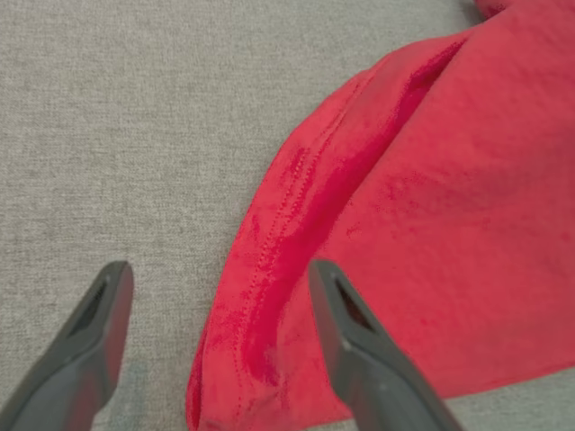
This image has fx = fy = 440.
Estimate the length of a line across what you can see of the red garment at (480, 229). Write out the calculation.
Physical size ≈ 15.2 cm
Edges: (441, 38), (512, 382)
Size in the image = sqrt((512 - 441)^2 + (382 - 38)^2) = 351 px
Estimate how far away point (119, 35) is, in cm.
22.3
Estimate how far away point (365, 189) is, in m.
0.16
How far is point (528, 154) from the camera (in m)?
0.17
